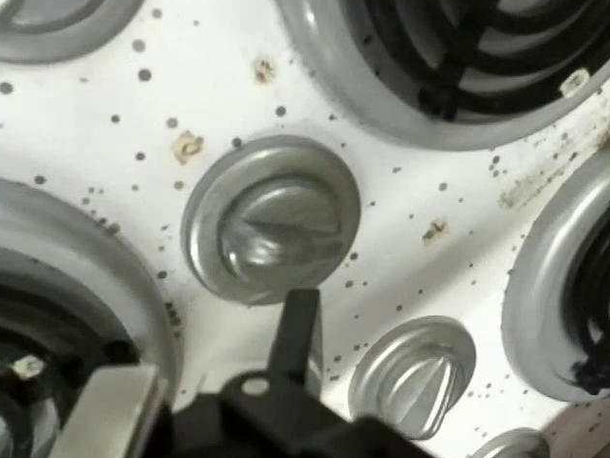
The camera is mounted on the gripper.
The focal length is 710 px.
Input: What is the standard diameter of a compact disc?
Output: 12 centimetres
Input: Okay, how far behind pixel (494, 261) does pixel (559, 399) sit (metres)? No need to be exact.
Output: 0.05
Input: Tell me the distance between the camera and the stove at (395, 200). Measure in metres. No need to be exact.
Output: 0.22
Input: How much is the distance from the stove at (395, 200) to pixel (559, 399) (metres)? No need to be exact.
Output: 0.14
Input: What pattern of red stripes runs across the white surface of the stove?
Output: The white surface has dark speckles rather than red stripes.
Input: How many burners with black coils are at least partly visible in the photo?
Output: Three burners with black coils are at least partly visible.
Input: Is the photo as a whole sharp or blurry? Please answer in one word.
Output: Blurry
